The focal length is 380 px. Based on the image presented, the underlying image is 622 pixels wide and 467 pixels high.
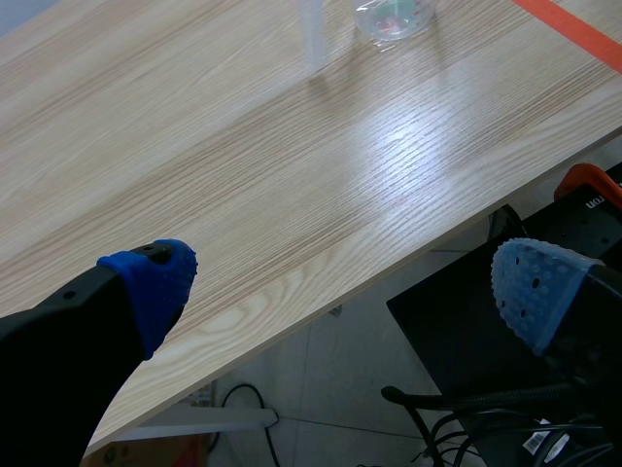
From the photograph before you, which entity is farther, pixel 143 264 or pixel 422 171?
pixel 422 171

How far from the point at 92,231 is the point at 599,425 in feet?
1.657

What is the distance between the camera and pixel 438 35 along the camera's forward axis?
336 mm

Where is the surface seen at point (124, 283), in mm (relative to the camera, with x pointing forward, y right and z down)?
(85, -42, 10)

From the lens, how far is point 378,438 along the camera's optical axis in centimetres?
86.5

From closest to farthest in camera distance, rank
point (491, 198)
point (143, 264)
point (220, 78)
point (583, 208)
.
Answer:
point (143, 264) → point (491, 198) → point (220, 78) → point (583, 208)

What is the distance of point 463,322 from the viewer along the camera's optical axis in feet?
1.509

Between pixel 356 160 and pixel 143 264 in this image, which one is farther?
pixel 356 160

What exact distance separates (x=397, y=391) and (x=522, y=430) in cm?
15.7

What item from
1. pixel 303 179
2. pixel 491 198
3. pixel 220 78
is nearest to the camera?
pixel 491 198

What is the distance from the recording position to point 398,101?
1.048 feet

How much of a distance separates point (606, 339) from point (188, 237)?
0.972 feet

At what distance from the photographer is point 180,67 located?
16.25 inches

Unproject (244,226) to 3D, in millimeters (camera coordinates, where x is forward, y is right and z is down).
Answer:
(311, -56, -12)

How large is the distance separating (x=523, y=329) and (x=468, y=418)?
387mm

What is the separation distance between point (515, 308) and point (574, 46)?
0.997 feet

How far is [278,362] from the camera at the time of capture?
988 mm

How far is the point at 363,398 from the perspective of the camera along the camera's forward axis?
90.4 centimetres

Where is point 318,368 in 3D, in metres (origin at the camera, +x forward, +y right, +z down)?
(0.957, 0.011, 0.319)

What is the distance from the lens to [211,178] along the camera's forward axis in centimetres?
34.0

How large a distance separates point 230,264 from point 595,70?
31.4 centimetres

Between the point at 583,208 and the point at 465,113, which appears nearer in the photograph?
the point at 465,113

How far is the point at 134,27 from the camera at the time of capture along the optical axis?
0.466 m
